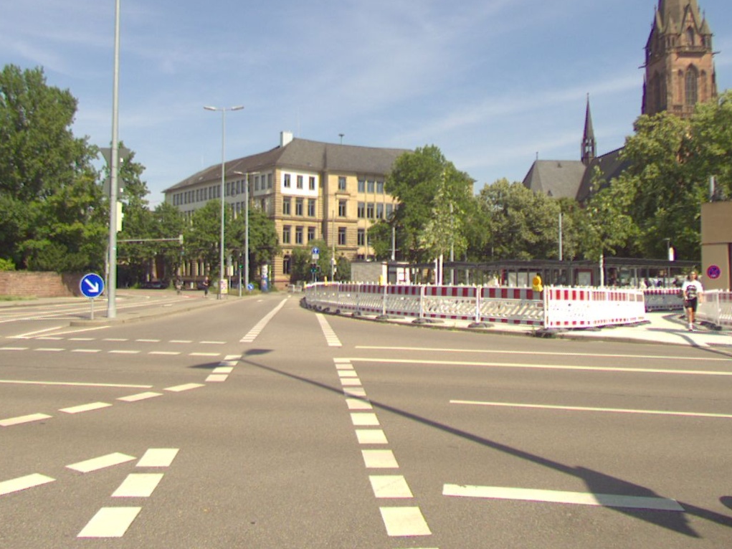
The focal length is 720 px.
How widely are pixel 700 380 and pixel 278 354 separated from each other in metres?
6.26

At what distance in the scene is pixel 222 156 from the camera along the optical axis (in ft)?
150

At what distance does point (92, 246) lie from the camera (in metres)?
66.6

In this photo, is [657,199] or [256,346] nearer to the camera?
[256,346]

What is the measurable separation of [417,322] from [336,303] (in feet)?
17.1

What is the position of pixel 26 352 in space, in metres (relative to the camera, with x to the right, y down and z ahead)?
(-5.70, 1.28, 11.68)

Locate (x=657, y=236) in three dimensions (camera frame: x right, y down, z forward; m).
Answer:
(30.01, -3.91, 76.38)

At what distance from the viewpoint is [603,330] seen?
19.3m

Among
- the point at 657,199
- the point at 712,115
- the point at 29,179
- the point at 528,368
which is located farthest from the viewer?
the point at 657,199

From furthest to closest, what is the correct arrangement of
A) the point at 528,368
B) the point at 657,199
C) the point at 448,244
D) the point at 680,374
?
the point at 657,199 → the point at 448,244 → the point at 528,368 → the point at 680,374

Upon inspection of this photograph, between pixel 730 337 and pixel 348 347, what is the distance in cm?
966

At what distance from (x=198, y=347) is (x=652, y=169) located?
7597 centimetres

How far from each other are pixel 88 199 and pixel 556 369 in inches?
2671

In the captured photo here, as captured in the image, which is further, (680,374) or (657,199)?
(657,199)

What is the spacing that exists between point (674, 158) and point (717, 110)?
9.44m

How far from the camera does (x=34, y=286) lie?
6126cm

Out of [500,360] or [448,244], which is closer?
[500,360]

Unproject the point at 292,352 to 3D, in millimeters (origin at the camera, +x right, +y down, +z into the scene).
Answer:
(-1267, 1292, 12192)

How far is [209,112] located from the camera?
150ft

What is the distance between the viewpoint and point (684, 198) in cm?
7412

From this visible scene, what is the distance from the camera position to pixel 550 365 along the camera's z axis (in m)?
11.1

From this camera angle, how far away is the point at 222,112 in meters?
45.7

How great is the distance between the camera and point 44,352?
11.8m
